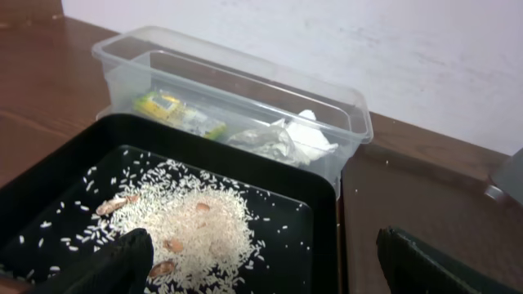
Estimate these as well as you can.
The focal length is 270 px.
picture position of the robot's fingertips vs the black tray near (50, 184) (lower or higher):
Lower
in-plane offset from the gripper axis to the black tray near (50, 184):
Left by 19.1 cm, then down by 6.1 cm
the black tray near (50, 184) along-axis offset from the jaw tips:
12.6 cm
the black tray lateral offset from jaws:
Left by 19.1 cm
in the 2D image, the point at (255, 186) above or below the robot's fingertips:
Above
